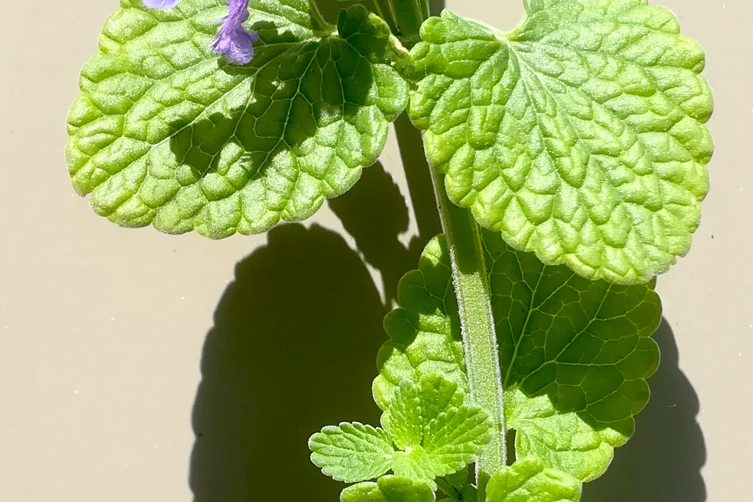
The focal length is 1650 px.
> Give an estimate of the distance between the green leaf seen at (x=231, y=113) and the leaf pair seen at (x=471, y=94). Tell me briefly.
About 0.8 inches apart.
